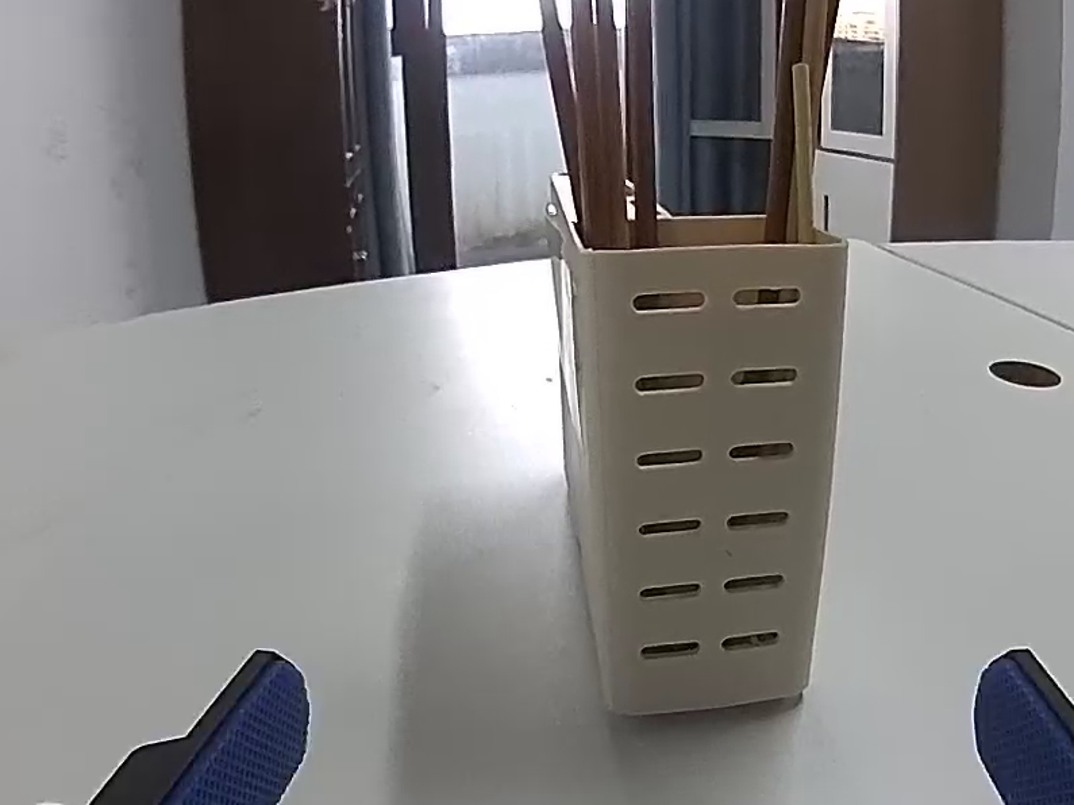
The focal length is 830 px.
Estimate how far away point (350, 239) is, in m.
2.20
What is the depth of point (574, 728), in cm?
28.2
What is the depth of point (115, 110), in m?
1.38
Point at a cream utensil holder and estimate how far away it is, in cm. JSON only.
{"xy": [696, 349], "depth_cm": 22.6}
